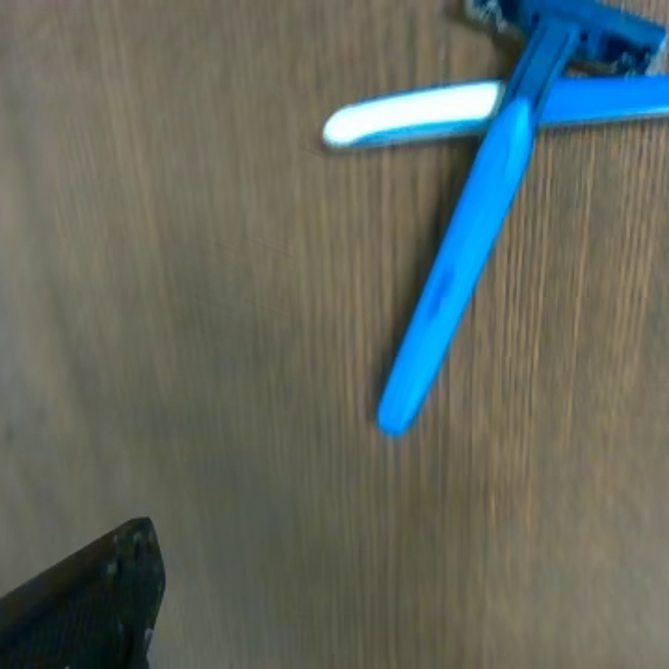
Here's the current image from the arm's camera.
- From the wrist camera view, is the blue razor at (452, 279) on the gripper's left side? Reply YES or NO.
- NO
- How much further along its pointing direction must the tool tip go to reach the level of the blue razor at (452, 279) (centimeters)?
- Roughly 6.6 centimeters ahead of the tips.
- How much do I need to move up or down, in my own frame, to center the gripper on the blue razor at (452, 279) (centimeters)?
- 2.2 centimeters up.
